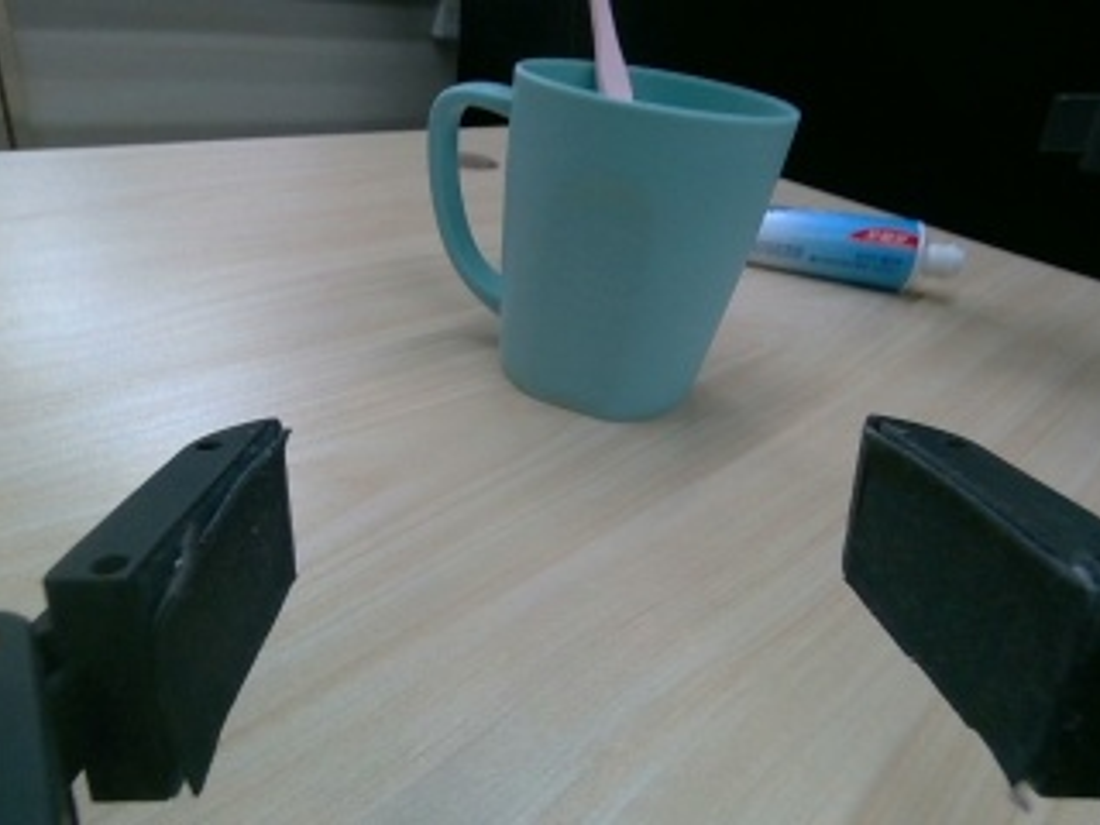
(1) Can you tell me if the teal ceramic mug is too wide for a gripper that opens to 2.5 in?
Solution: yes
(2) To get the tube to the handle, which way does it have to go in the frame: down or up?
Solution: up
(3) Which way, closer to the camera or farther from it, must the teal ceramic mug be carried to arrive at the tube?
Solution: farther
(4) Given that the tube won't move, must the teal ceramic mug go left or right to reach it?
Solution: right
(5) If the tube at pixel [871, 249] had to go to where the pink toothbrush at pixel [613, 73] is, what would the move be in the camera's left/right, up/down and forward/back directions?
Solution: 6.2 in left; 1.2 in up; 5.4 in back
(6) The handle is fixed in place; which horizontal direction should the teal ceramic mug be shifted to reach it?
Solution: left
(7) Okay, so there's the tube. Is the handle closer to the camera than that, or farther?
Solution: closer
